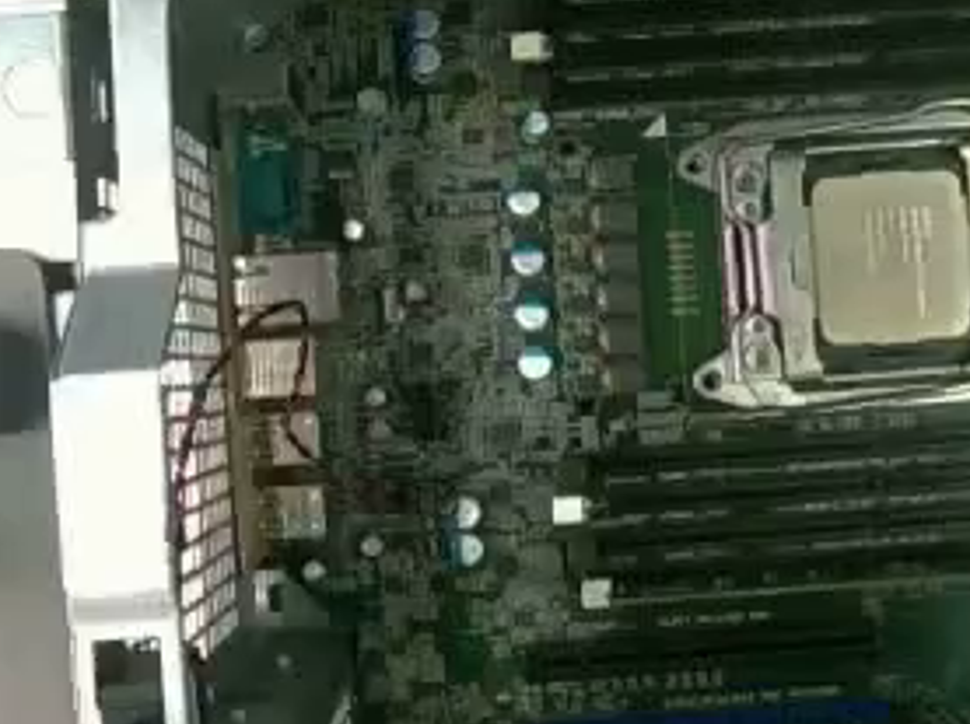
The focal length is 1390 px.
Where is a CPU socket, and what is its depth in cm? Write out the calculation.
Pixel: (884, 236)
Edge pixels: (875, 116), (889, 396)
Size in the image = sqrt((889 - 875)^2 + (396 - 116)^2) = 280 px
Physical size ≈ 7.2 cm
Distance from the camera = focal length * physical size / size in the image = 1390 * 7.2 / 280 = 35.7 cm
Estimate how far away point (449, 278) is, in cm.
35.7
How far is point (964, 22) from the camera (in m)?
0.360
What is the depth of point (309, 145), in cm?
35.8
